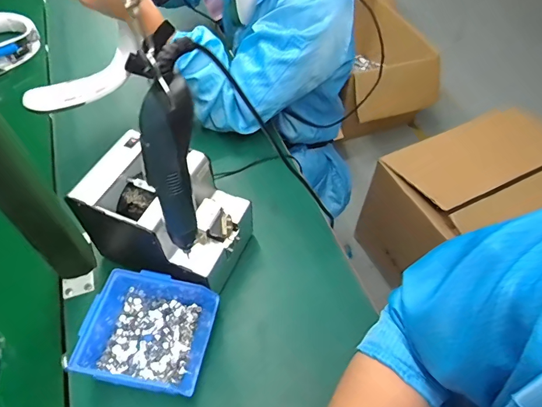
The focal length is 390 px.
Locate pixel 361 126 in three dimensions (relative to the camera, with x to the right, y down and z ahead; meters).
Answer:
(0.414, -0.355, 1.811)

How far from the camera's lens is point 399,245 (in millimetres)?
1309

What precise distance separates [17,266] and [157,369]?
300mm

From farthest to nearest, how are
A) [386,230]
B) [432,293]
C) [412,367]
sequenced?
[386,230], [412,367], [432,293]

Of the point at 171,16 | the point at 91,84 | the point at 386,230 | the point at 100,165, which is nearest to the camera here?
the point at 100,165

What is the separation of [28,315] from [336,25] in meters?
0.638

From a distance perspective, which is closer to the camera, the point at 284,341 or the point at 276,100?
the point at 284,341

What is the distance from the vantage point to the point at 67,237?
1.570ft

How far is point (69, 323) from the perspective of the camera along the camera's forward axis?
522mm

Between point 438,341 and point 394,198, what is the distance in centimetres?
92.9

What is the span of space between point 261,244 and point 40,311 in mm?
331

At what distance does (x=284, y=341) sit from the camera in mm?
511

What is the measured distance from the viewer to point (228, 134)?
739 millimetres

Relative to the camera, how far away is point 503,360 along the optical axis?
0.304 meters

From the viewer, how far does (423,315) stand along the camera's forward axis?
0.381 m

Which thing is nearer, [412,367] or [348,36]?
[412,367]

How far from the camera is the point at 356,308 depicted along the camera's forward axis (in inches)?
21.67

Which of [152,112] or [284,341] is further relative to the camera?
[284,341]

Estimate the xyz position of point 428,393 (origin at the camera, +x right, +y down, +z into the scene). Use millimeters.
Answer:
(161, 195, 404)

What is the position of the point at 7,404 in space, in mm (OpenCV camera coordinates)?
(-323, 247, 483)

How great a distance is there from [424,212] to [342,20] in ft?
2.260

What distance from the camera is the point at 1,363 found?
51.0 cm

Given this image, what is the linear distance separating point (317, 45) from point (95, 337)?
54.6 cm
